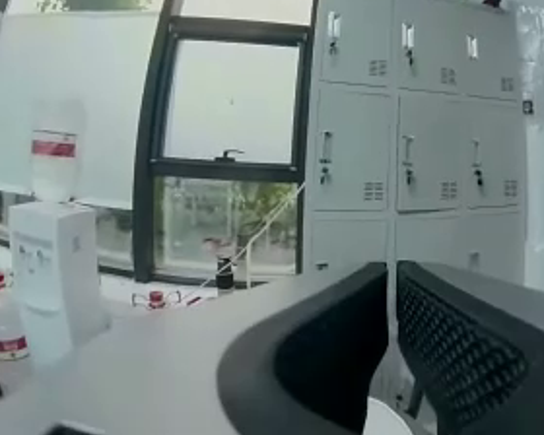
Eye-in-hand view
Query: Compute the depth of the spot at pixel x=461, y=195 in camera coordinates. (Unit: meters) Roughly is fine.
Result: 0.98
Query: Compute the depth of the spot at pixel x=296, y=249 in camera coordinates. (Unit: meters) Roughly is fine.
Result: 1.98
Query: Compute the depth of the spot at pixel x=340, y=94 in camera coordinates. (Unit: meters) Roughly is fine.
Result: 0.96
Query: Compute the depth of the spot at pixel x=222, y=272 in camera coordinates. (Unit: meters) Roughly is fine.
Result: 1.74
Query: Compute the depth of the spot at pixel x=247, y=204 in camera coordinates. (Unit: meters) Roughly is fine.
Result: 1.95
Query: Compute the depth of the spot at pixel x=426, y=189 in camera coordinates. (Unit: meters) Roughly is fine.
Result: 0.99
